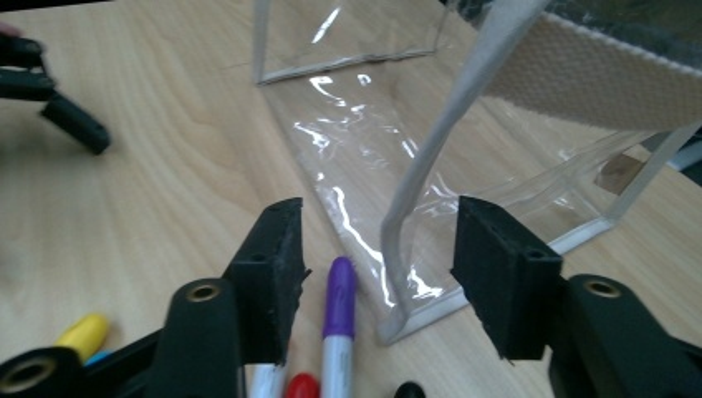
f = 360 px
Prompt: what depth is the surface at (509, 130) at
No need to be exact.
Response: 32 cm

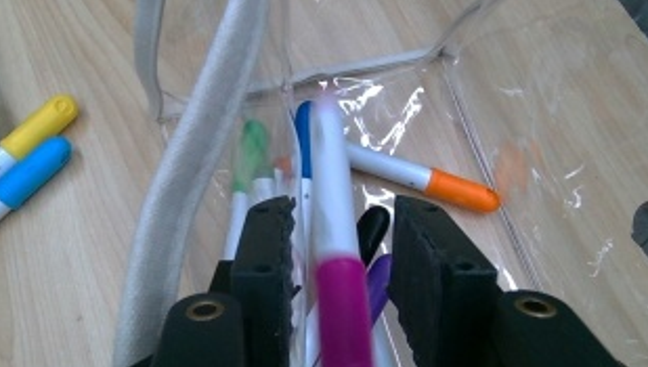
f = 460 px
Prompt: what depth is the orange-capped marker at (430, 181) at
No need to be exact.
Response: 28 cm

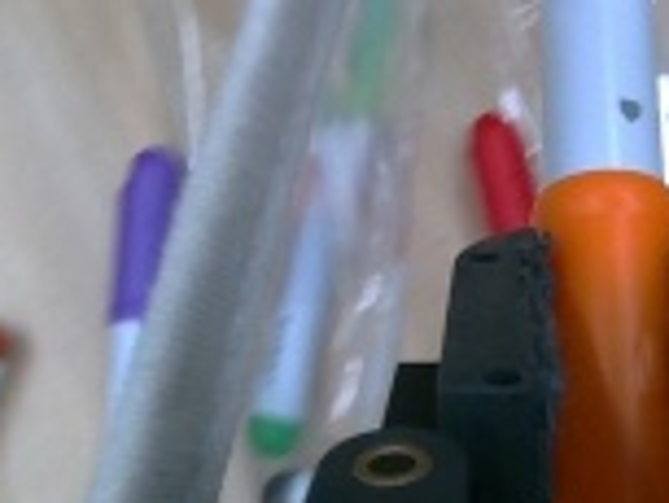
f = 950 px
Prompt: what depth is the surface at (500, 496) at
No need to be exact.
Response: 7 cm

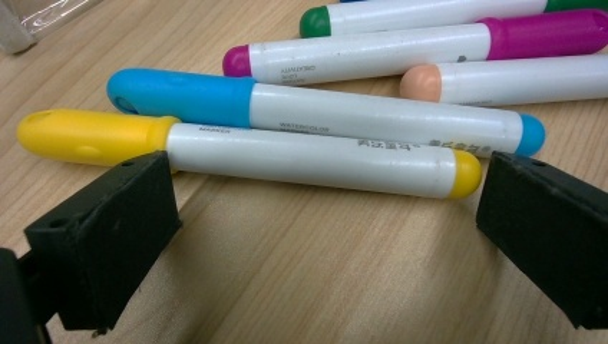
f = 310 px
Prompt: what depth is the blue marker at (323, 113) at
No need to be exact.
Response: 9 cm

